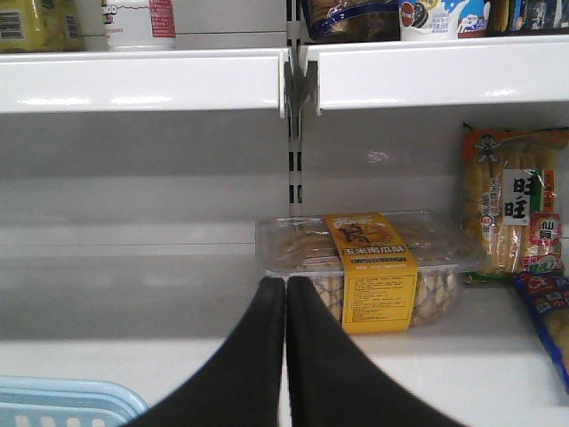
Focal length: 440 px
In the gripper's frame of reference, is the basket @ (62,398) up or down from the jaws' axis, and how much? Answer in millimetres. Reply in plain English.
The up/down move of the end effector in its own frame that lines it up with the basket @ (62,398) is 148 mm down.
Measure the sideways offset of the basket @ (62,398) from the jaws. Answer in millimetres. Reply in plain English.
Seen from the wrist camera, the basket @ (62,398) is offset from the fingertips by 140 mm left.
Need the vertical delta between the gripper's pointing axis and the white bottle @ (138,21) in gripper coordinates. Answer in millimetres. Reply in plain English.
In end-effector coordinates, the vertical delta from the gripper's pointing axis to the white bottle @ (138,21) is 79 mm up.
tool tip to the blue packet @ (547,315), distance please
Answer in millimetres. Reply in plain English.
The Euclidean distance from the gripper fingertips to the blue packet @ (547,315) is 439 mm.
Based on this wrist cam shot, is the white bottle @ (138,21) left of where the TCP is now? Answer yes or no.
yes
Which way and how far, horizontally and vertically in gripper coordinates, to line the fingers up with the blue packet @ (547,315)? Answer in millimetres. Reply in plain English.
The in-plane displacement from the gripper axis to the blue packet @ (547,315) amounts to 275 mm right and 201 mm down.
